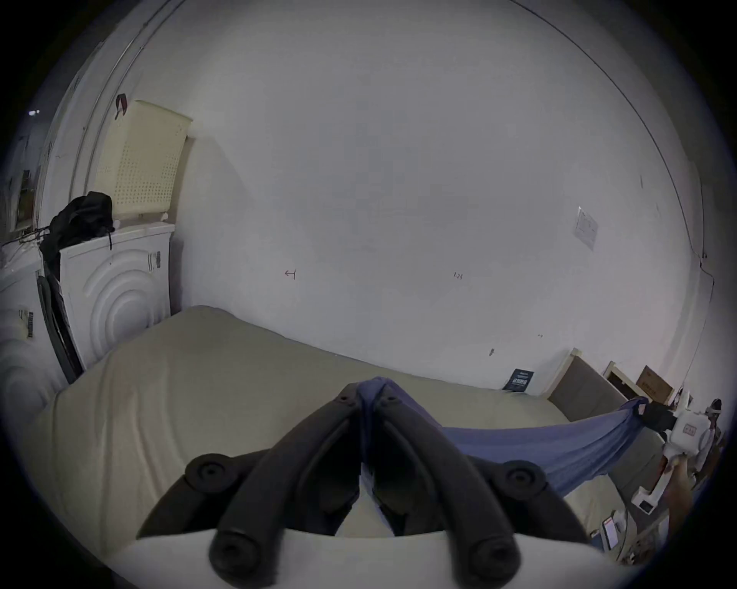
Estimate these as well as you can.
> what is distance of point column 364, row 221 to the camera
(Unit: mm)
762 mm.
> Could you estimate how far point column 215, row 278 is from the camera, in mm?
836 mm.
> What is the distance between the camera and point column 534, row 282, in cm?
81.7 cm.
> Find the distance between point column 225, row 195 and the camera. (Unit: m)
0.728 m.
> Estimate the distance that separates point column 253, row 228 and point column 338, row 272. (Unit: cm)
39.7 cm.
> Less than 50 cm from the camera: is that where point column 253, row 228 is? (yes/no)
No.
